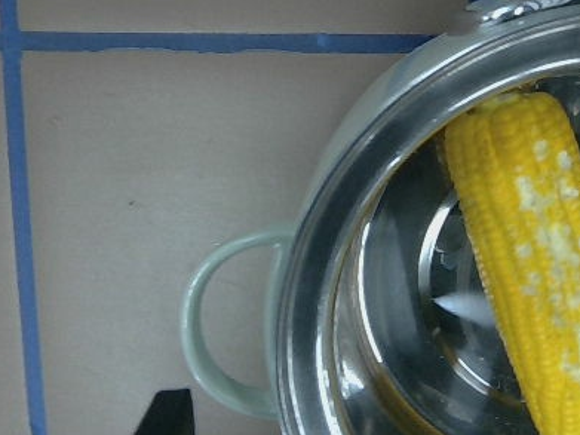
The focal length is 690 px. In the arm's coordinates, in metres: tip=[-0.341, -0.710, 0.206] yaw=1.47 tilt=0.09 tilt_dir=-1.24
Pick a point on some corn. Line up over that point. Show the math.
Corn: at (513, 161)
Spot straight below the gripper: (400, 231)
Offset right in the picture ≈ 0.043 m
Offset up in the picture ≈ 0.040 m
Picture right, in the arm's axes = (cos(yaw), sin(yaw)) = (cos(1.47), sin(1.47)) = (0.101, 0.995)
Picture up, in the arm's axes = (-sin(yaw), cos(yaw)) = (-0.995, 0.101)
Move = offset right * picture right + offset up * picture up = 0.043 * (0.101, 0.995) + 0.040 * (-0.995, 0.101) = (-0.035, 0.047) m
Goal = tip + move = (-0.341, -0.710) + (-0.035, 0.047) = (-0.376, -0.663) m
Length of the move = sqrt((-0.035)^2 + 0.047^2) = 0.059 m
Already lined up (within 0.02 m)? 0.059 >= 0.02, so no
